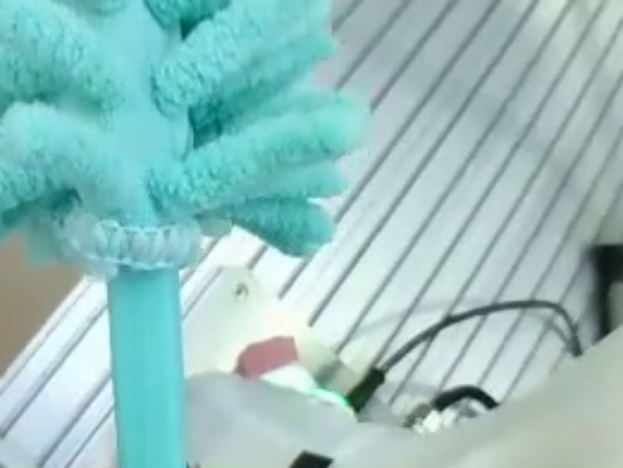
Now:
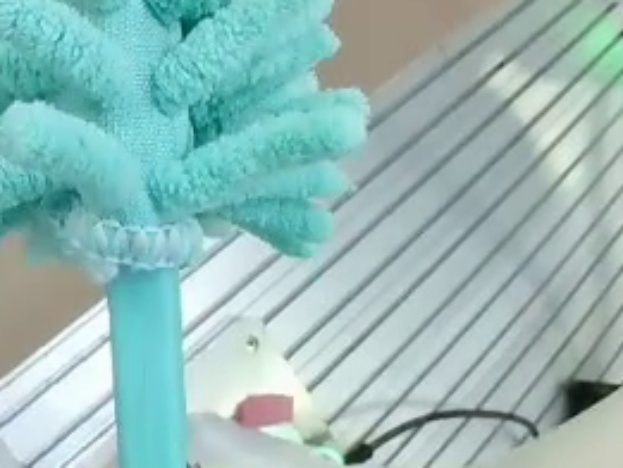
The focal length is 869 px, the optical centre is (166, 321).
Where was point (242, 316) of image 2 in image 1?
[229, 262]
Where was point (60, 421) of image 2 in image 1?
[67, 408]
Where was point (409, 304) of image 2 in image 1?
[404, 208]
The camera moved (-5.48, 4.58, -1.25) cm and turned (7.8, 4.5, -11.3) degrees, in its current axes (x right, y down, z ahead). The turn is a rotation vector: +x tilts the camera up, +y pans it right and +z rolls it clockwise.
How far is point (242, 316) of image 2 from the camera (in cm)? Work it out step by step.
Same point in image 1: (229, 262)
Lens distortion: small
Without the rotation = (229, 262) rotated by (-7.8, -4.5, 11.3) degrees = (160, 387)
Shift in x = 160 − 242 = -82 px
Pixels from centre = 160 − 166 = -6 px
Depth = (focal length × move right − pixels from centre × move ahead) ÷ shift = (869 × (-5.48) − (-6) × (-1.25)) ÷ (-82) = (-4762.12 − 7.5) ÷ (-82) = -4769.62 ÷ (-82) = 58.2 cm
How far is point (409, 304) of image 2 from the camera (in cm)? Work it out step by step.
Same point in image 1: (404, 208)
Lens distortion: too large to triangulate
Depth by eye ≈ 64.6 cm
